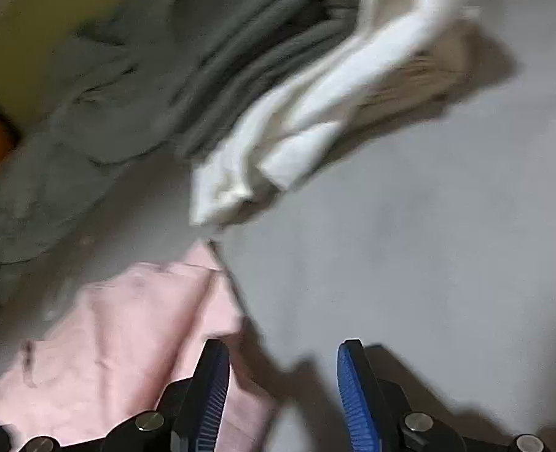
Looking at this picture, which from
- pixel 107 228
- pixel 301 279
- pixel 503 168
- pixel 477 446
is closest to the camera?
pixel 477 446

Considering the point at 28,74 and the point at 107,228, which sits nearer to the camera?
the point at 107,228

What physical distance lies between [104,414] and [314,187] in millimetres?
200

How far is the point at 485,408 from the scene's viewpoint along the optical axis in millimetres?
93

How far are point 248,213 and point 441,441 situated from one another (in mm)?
194

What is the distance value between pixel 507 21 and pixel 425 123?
9.6cm

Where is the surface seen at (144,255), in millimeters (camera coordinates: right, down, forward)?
(-123, 26, 332)

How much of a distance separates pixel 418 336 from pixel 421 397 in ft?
0.074

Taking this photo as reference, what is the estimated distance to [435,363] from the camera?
113 millimetres

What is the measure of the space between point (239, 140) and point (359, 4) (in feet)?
0.347

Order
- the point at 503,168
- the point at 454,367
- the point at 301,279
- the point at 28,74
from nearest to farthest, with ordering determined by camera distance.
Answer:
the point at 454,367 < the point at 503,168 < the point at 301,279 < the point at 28,74

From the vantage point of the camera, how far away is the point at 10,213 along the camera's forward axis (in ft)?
2.332

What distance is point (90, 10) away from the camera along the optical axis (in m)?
0.816

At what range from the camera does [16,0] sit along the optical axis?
75.5 centimetres

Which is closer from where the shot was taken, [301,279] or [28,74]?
[301,279]

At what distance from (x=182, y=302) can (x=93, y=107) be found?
1.649 ft

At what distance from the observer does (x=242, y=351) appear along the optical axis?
174 millimetres

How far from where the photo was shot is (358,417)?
86 mm

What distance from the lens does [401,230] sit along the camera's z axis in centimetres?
15.6

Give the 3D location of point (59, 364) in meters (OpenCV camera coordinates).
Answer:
(-0.213, 0.130, 0.304)

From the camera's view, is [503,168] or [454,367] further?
[503,168]

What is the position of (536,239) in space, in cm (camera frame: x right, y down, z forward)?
(9.0, 0.3, 11.0)

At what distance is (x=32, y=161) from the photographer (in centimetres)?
67.7
